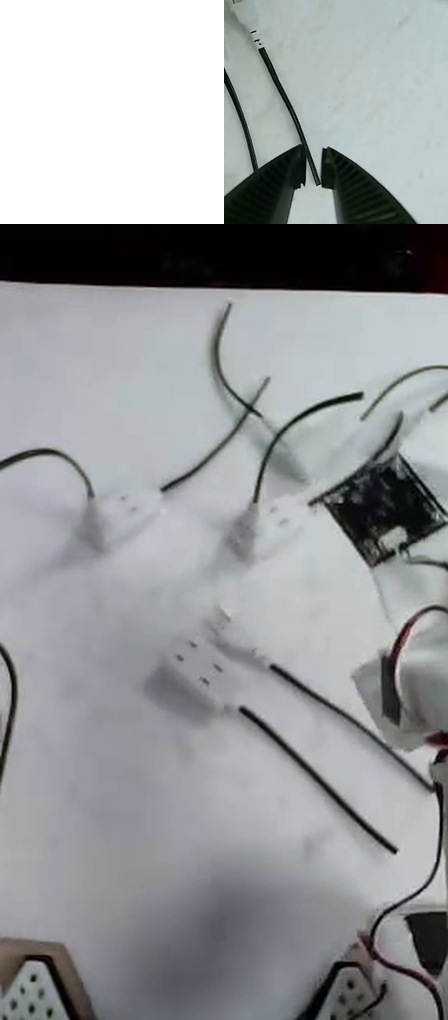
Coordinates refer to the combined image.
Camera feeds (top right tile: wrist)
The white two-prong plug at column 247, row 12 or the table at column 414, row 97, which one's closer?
white two-prong plug

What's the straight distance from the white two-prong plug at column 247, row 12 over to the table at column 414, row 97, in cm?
16.6

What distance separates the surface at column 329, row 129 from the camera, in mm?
242

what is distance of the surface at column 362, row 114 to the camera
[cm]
24.9

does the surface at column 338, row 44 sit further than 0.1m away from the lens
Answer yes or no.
yes

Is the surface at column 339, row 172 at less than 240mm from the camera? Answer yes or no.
yes

